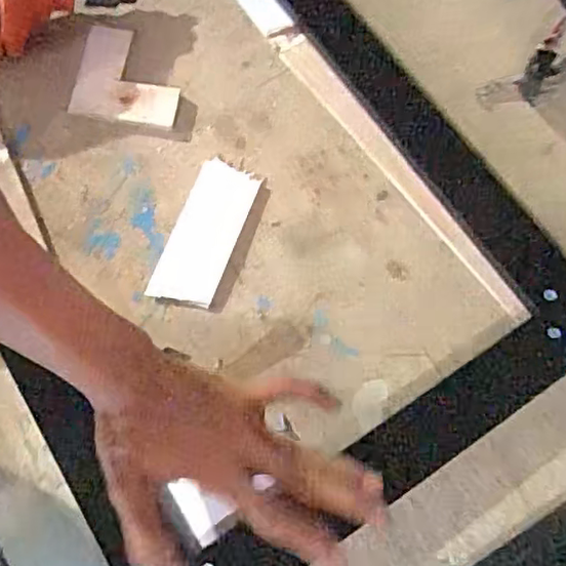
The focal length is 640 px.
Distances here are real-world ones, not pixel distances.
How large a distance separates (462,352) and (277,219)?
0.173 meters

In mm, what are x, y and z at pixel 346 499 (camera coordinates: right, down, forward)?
(36, 126, 398)

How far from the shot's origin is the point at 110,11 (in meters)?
0.548

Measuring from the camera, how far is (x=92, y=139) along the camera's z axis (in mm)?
525

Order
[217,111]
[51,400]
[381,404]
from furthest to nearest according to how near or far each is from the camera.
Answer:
[217,111] → [381,404] → [51,400]

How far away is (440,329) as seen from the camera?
0.504 meters

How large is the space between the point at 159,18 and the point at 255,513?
42.0 centimetres

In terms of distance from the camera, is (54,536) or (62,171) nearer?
(54,536)

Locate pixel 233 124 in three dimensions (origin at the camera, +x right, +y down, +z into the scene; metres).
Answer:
(-0.043, -0.137, 0.541)

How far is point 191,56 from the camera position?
54.7cm

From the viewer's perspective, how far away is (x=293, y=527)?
1.279ft

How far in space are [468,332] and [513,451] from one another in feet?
0.285

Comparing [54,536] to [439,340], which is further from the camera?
[439,340]

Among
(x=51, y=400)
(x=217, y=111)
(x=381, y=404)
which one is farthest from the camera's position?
(x=217, y=111)

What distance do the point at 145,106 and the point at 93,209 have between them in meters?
0.099

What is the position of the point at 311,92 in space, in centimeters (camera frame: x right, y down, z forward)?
(2.4, -16.6, 55.0)

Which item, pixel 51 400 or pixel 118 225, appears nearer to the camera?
pixel 51 400

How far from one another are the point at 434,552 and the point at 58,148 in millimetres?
416

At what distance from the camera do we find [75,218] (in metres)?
0.514

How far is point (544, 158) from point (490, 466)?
254 millimetres

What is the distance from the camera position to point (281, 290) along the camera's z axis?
1.669ft

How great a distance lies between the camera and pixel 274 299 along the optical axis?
19.92 inches

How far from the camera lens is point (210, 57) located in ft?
1.810
